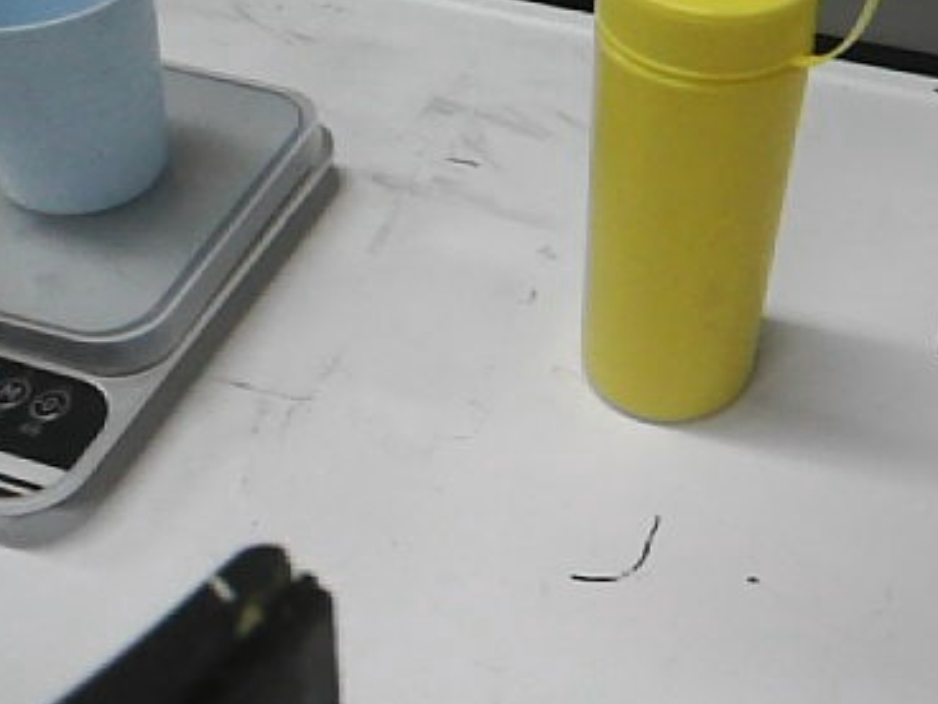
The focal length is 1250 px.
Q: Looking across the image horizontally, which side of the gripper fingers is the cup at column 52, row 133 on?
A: left
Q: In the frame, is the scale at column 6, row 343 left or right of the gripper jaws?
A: left
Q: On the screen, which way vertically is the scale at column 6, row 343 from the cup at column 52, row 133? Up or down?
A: down
